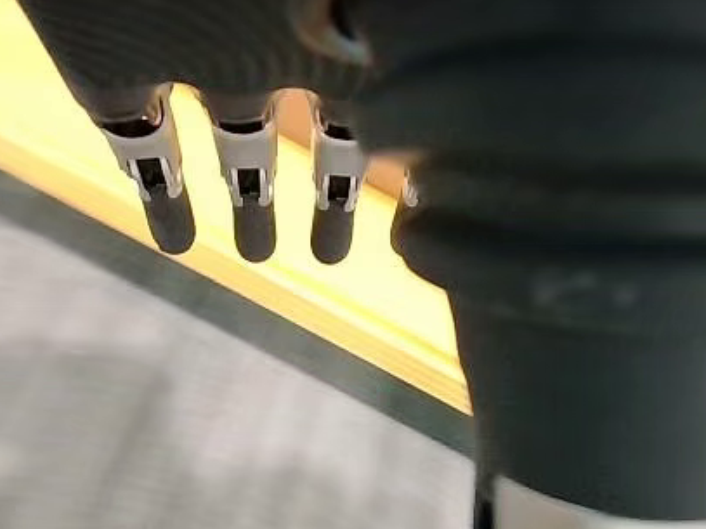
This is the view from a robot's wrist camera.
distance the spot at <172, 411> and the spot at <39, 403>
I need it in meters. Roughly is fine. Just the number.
0.13
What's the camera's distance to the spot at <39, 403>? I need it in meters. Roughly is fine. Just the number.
0.46
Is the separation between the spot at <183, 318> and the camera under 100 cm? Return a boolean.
True
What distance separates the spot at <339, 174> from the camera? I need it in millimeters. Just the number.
143
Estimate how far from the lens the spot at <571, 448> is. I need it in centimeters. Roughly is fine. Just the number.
6
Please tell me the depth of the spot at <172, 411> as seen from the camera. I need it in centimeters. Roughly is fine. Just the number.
51
